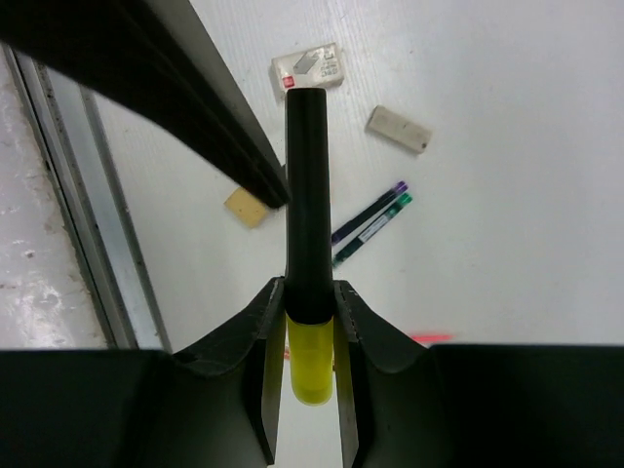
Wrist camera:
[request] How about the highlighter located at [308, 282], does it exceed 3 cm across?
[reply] no
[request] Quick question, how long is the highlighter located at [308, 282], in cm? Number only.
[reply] 11.0
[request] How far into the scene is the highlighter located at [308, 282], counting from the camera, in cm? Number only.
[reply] 12.7
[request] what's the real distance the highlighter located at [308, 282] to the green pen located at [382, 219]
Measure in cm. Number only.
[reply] 22.6
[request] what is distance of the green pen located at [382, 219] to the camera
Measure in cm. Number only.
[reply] 34.2
